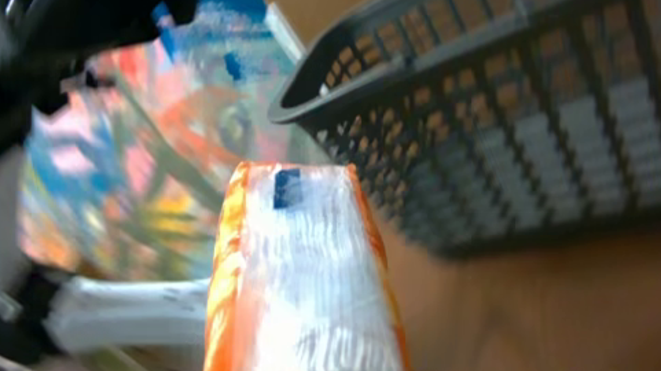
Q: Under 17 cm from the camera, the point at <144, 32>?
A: nope
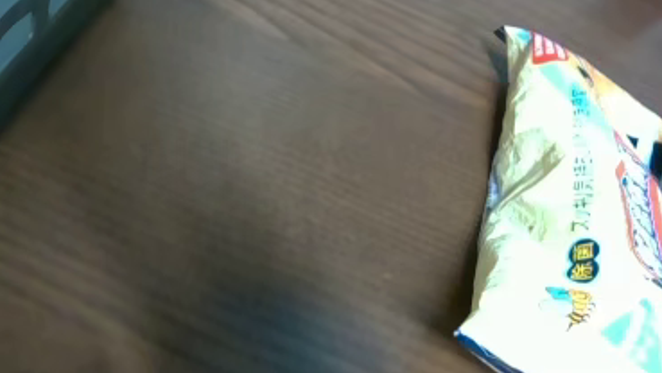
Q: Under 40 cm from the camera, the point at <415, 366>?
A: yep
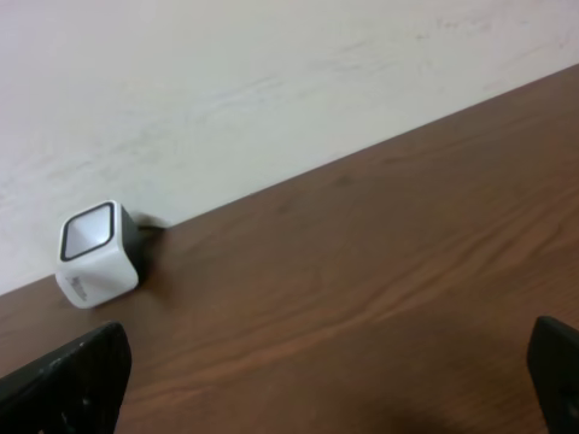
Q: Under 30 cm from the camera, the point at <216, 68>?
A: nope
